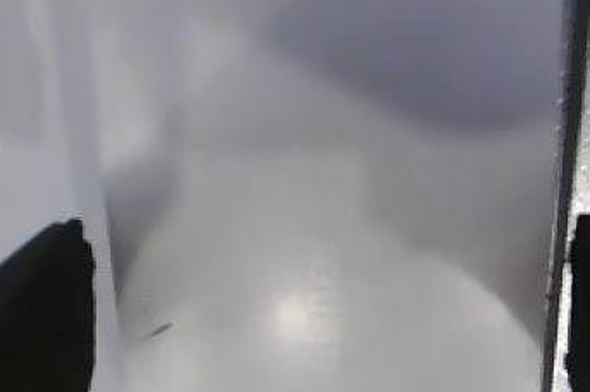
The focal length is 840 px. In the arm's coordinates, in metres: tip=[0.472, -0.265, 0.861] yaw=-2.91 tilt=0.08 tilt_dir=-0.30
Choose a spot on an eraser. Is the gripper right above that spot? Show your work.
Eraser: pixel (322, 145)
Going straight down, the gripper lands at: (327, 256)
Offset right in the image ≈ 0.000 m
Offset up in the image ≈ 0.017 m
Image right, in the arm's axes = (cos(yaw), sin(yaw)) = (cos(-2.91), sin(-2.91)) = (-0.973, -0.230)
Image up, in the arm's axes = (-sin(yaw), cos(yaw)) = (0.230, -0.973)
Move = offset right * image right + offset up * image up = 0.000 * (-0.973, -0.230) + 0.017 * (0.230, -0.973) = (0.004, -0.017) m
Goal = tip + move = (0.472, -0.265) + (0.004, -0.017) = (0.476, -0.282) m
Length of the move = sqrt(0.004^2 + (-0.017)^2) = 0.017 m
Lined up (within 0.02 m)? 0.017 < 0.02, so yes
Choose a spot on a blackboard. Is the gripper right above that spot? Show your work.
Blackboard: pixel (331, 109)
Going straight down, the gripper lands at: (327, 256)
Offset right in the image ≈ 0.000 m
Offset up in the image ≈ 0.023 m
Image right, in the arm's axes = (cos(yaw), sin(yaw)) = (cos(-2.91), sin(-2.91)) = (-0.973, -0.230)
Image up, in the arm's axes = (-sin(yaw), cos(yaw)) = (0.230, -0.973)
Move = offset right * image right + offset up * image up = 0.000 * (-0.973, -0.230) + 0.023 * (0.230, -0.973) = (0.005, -0.022) m
Goal = tip + move = (0.472, -0.265) + (0.005, -0.022) = (0.477, -0.287) m
Length of the move = sqrt(0.005^2 + (-0.022)^2) = 0.023 m
Lined up (within 0.02 m)? 0.023 >= 0.02, so no
